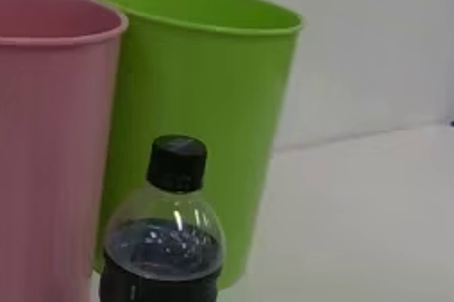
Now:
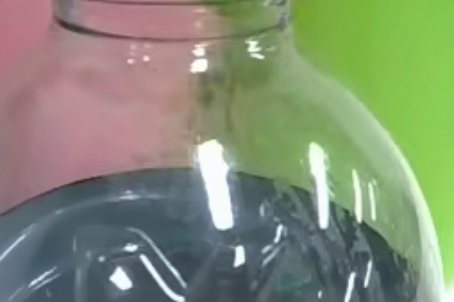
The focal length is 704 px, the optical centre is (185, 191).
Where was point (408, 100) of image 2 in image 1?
hidden
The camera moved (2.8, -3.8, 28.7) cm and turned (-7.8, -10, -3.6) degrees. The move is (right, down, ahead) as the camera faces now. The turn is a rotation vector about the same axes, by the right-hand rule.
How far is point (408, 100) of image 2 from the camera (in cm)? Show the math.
Match in image 1: hidden, so can't triangulate
Depth: about 23.2 cm
